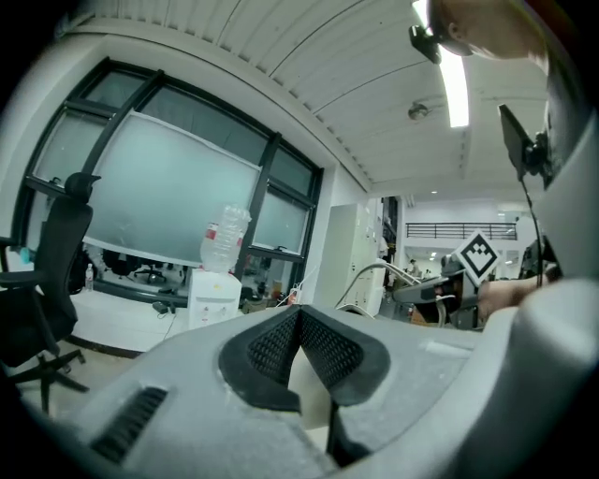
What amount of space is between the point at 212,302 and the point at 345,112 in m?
2.396

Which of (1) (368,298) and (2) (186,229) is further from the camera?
(1) (368,298)

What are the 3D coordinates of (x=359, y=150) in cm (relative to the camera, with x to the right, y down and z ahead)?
(99.9, -142.5, 201.1)

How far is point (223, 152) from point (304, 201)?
1.203m

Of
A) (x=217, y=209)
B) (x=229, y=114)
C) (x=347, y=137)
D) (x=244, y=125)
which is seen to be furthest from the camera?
(x=347, y=137)

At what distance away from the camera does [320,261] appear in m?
1.825

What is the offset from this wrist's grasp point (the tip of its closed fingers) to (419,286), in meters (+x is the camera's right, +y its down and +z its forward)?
(0.190, 0.030, 0.074)

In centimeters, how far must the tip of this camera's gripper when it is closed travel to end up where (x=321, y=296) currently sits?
173.0

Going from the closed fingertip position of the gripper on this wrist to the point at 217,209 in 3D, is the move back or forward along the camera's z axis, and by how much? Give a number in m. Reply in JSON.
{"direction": "forward", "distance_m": 0.709}

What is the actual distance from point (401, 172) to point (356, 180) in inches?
35.19

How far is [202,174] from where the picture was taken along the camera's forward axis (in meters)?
1.168

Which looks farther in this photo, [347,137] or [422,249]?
[422,249]

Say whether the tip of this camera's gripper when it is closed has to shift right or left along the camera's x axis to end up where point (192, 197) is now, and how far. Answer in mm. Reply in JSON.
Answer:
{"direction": "left", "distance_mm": 1020}

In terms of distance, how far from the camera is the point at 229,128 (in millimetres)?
1336

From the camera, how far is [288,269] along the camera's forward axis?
2123mm

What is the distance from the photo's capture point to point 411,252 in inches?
238.95

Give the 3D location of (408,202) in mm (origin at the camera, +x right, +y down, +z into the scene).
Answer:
(5859, -1820, 6359)

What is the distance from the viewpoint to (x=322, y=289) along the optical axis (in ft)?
5.549

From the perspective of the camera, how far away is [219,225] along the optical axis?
0.796 metres

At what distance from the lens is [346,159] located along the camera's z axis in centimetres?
215.5

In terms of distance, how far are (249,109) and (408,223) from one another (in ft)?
26.655

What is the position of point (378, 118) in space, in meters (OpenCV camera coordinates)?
(1.007, -1.502, 1.336)

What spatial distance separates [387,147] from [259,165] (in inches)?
75.01

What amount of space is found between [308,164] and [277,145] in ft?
2.191

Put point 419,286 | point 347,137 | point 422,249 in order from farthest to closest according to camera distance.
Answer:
point 422,249 > point 347,137 > point 419,286

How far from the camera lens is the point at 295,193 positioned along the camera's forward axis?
1848 millimetres

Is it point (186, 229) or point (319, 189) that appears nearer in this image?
point (186, 229)
